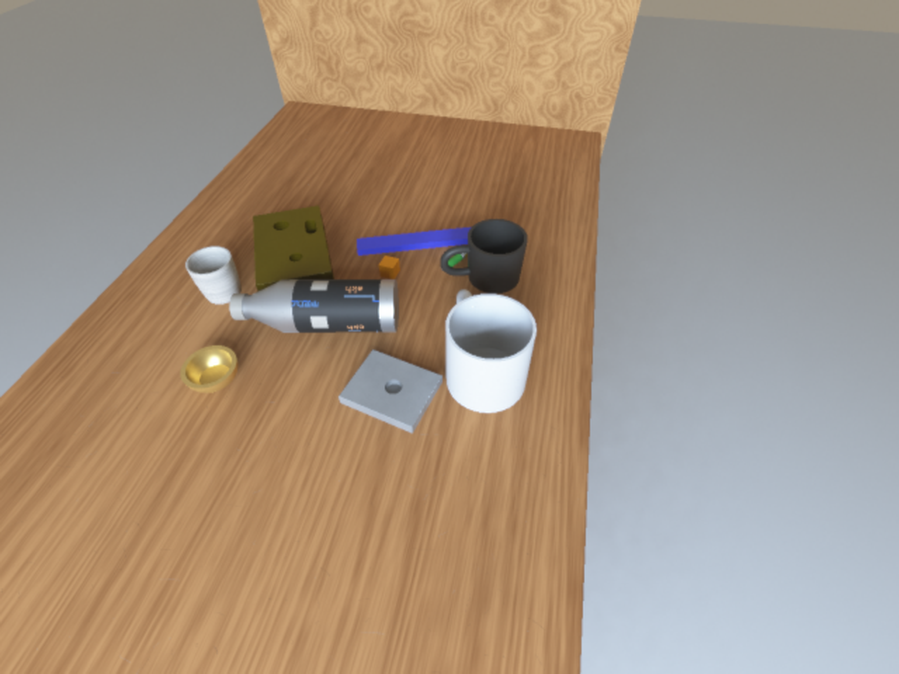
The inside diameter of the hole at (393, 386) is 1.8 centimetres.
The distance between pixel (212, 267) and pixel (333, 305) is 19.4 centimetres.
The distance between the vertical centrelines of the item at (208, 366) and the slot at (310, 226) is 22.8 centimetres.
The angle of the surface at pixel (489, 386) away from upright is 0°.
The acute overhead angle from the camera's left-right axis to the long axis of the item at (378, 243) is 9°.
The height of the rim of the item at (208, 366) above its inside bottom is 1.8 centimetres.
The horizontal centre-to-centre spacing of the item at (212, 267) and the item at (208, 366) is 13.4 centimetres.
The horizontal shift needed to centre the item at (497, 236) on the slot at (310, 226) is 24.5 centimetres.
